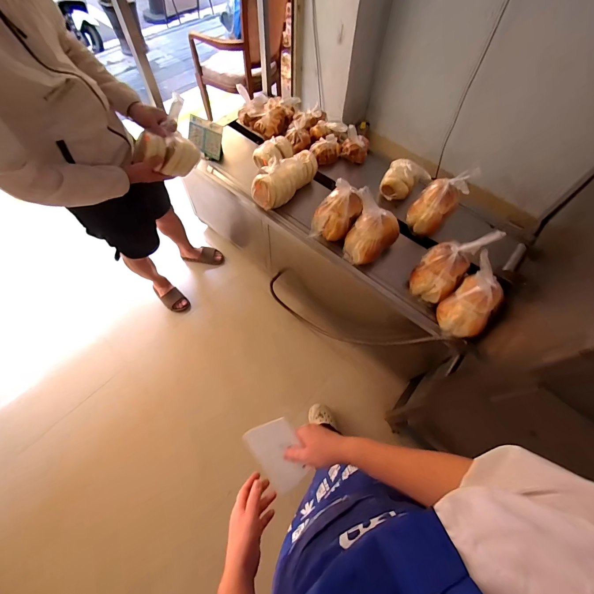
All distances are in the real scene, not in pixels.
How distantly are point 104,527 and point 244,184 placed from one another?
1605 millimetres

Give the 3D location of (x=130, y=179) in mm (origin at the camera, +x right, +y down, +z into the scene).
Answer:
(-513, -361, 874)

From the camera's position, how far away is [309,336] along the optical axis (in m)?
1.49

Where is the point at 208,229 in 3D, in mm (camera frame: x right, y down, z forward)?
(-552, -417, 1761)

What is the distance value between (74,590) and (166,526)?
0.33m

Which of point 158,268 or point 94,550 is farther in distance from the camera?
point 158,268

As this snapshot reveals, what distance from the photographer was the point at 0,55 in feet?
1.84

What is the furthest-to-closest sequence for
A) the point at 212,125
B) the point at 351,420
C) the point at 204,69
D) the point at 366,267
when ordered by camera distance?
the point at 204,69 > the point at 351,420 > the point at 212,125 > the point at 366,267

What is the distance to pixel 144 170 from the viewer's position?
87.5 cm

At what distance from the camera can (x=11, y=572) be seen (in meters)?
1.05

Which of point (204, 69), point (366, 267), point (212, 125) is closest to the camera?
point (366, 267)

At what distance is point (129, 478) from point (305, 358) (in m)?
1.00

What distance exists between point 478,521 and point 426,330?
0.80m

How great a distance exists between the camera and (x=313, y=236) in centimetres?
113.1

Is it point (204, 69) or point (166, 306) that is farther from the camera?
point (204, 69)

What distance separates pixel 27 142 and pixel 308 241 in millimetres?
847

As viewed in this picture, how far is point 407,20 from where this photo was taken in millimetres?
1535

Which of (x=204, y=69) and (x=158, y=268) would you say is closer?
(x=158, y=268)

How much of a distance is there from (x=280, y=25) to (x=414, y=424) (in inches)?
100.04

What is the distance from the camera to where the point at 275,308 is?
153.3 centimetres

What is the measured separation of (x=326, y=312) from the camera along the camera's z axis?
140.2 centimetres

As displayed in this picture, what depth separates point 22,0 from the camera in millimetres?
602

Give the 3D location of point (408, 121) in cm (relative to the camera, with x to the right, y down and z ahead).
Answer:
(75.7, -118.6, 192.0)
